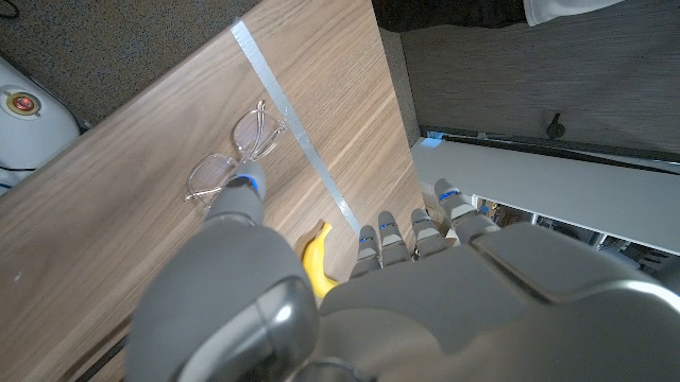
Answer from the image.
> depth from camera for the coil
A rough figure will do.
I can't spot any coil.
> Does the point at (471, 125) lie beyond 1000 mm of the camera?
yes
> Which object lies further away from the lens, the point at (135, 219) or the point at (192, 16)?
The point at (192, 16) sits farther back.
